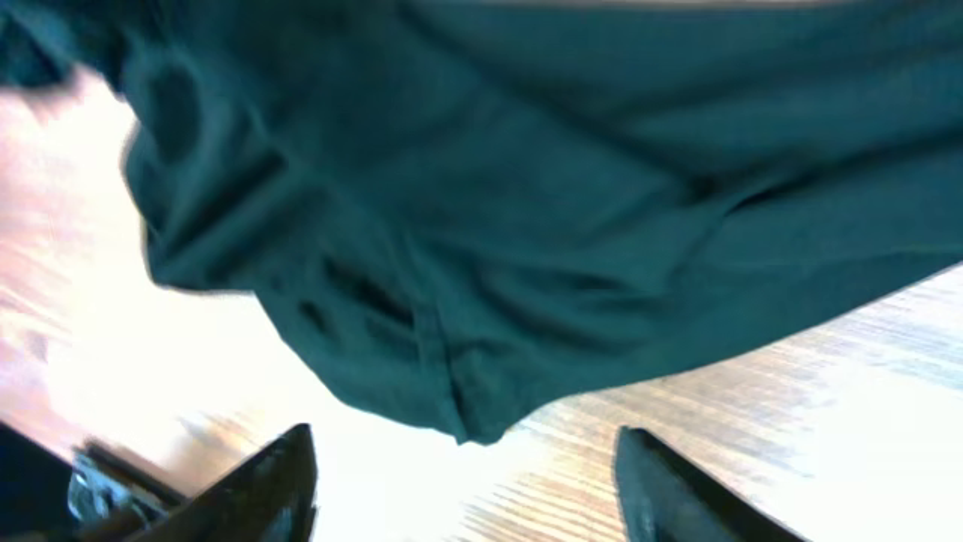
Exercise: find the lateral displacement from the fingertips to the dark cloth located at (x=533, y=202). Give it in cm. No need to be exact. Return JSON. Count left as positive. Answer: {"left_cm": -3}
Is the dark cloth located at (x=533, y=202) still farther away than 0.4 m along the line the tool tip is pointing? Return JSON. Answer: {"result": false}
